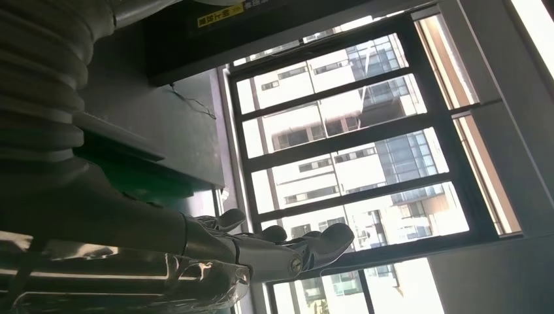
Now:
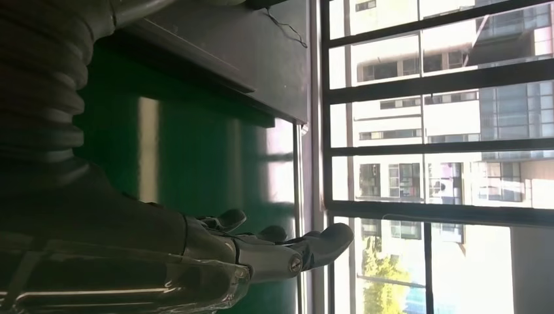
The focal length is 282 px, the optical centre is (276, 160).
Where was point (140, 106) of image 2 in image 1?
hidden
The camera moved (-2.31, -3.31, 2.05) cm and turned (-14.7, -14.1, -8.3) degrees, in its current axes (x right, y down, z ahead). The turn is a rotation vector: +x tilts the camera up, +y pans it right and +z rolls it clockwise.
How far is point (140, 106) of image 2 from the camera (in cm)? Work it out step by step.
Match in image 1: hidden, so can't triangulate
Depth ~ 35.5 cm
